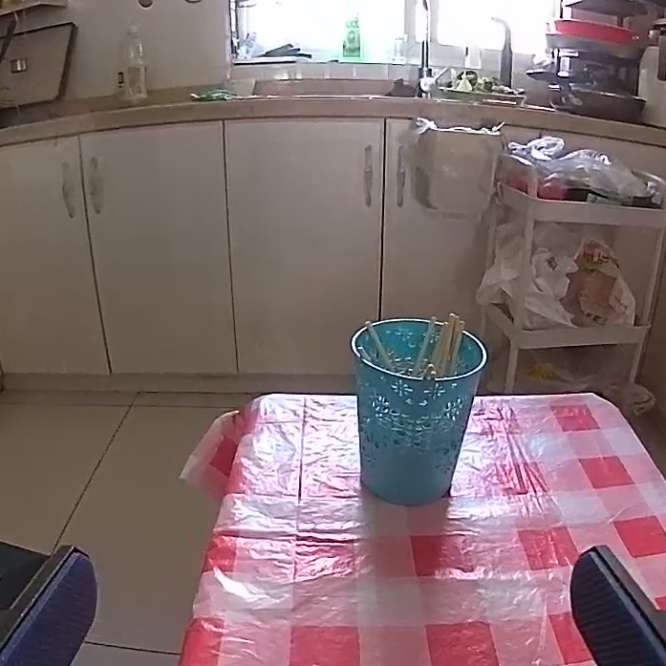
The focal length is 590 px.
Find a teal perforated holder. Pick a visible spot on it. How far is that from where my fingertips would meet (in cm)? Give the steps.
Where the fingertips would meet: at (329, 539), depth ≈ 13.1 cm
Teal perforated holder: at (418, 425), depth ≈ 54.5 cm
Ahead = object depth - fingertip depth = 54.5 - 13.1 = 41.4 cm
Right of the fingertips ≈ 8.3 cm
Down from the fingertips ≈ 0.2 cm
Distance = sqrt(ahead^2 + right^2 + down^2) = sqrt(41.4^2 + 8.3^2 + 0.2^2) = 42.2 cm
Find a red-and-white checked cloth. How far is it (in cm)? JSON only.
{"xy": [421, 626], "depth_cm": 46.1}
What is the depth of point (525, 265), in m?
1.137
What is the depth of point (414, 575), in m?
0.516
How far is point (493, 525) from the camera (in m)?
0.575
